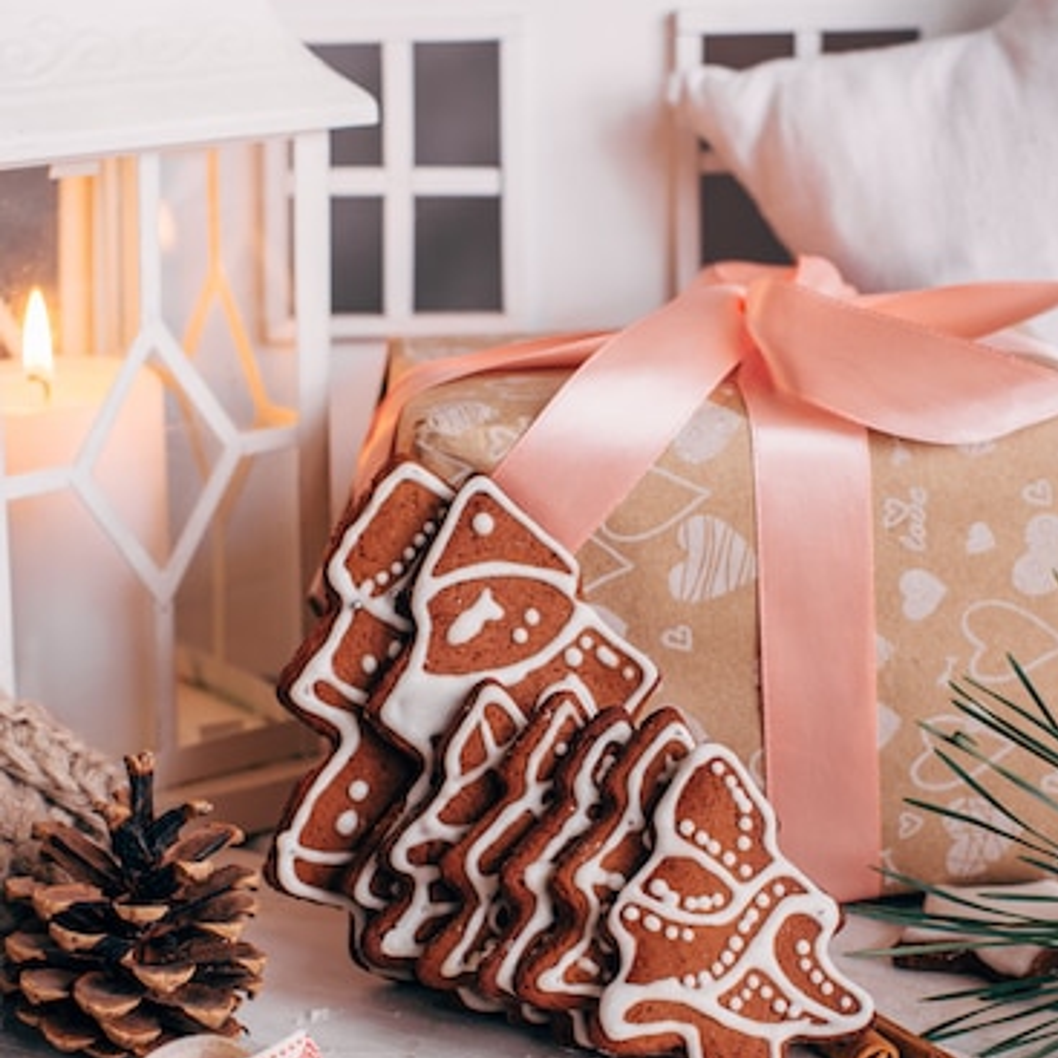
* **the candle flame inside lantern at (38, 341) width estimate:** 0.8 cm.
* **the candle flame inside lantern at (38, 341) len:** 2.8 cm.
